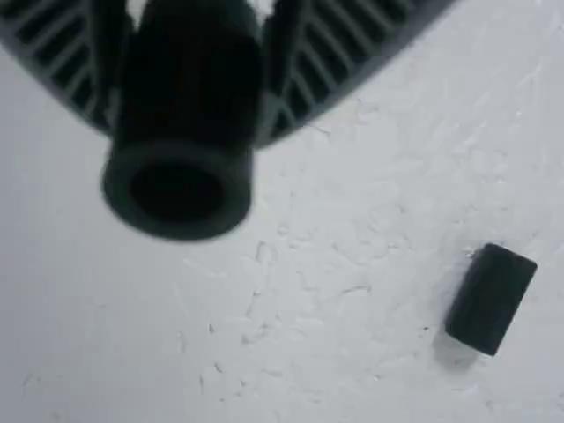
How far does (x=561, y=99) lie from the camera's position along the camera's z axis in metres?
0.21

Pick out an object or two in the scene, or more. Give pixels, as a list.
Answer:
- loose sleeve [491, 298]
- black sleeve [181, 176]
